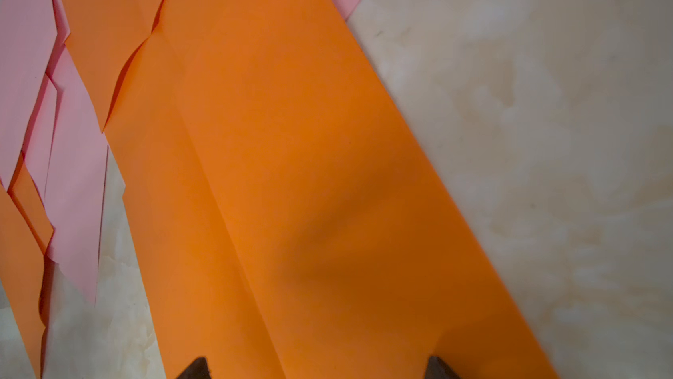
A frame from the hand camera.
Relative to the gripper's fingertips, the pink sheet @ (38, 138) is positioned 339 millimetres to the left, 30 millimetres up and 267 millimetres forward.
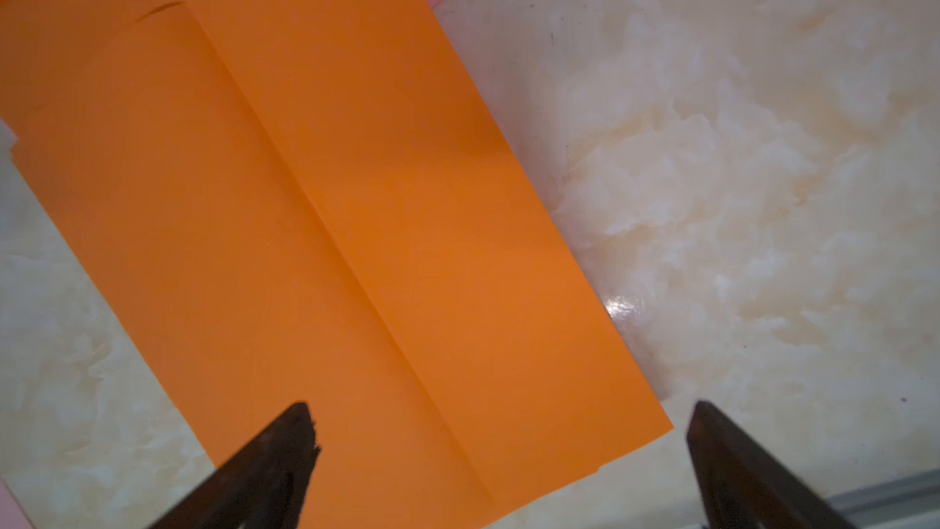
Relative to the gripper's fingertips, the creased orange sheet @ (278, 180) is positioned 116 millimetres to the left, 14 millimetres up and 121 millimetres forward.
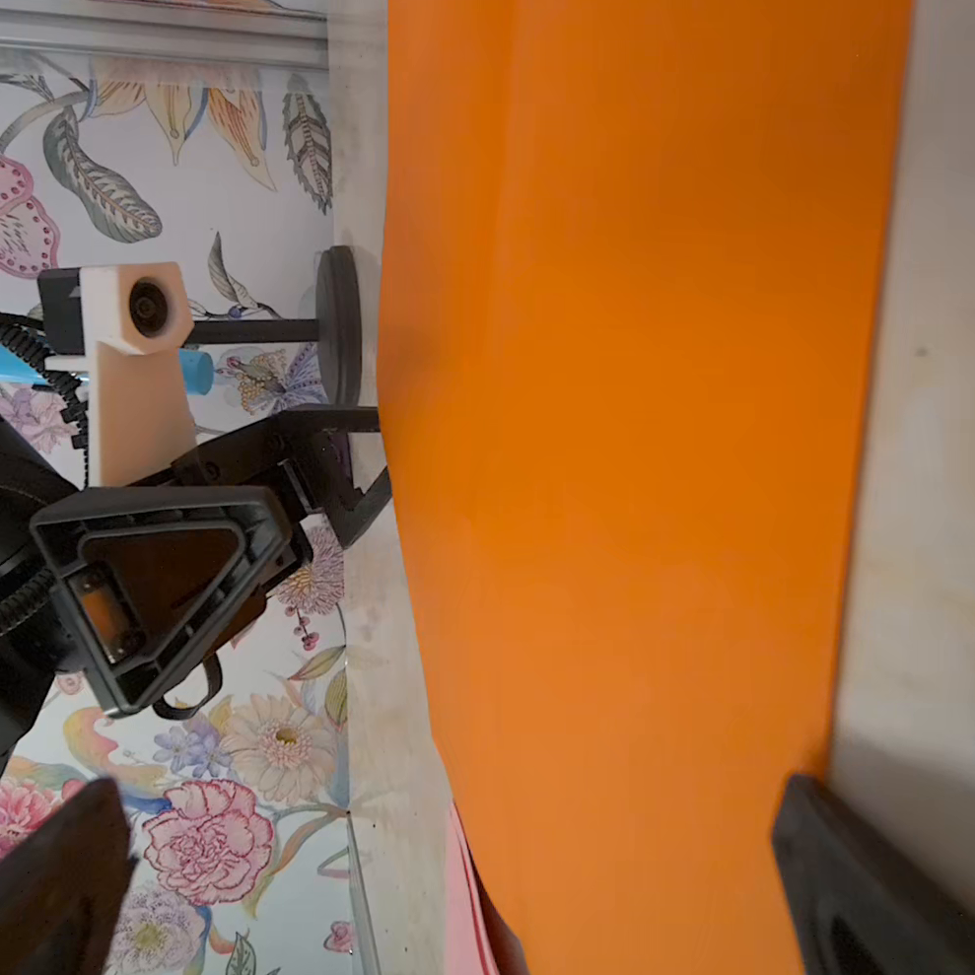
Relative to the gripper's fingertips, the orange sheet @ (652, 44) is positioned 33 millimetres to the right, 95 millimetres up and 64 millimetres forward.
